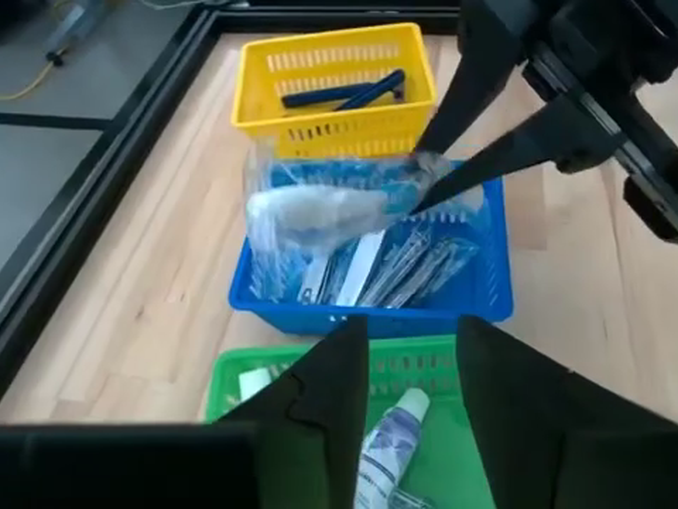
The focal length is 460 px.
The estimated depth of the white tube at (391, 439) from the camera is 8.8 inches.
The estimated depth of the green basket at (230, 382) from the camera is 9.1 inches.
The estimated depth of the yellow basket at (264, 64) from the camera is 16.2 inches.
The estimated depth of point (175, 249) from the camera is 14.0 inches.
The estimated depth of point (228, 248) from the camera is 13.8 inches.
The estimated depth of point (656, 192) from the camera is 6.5 inches.
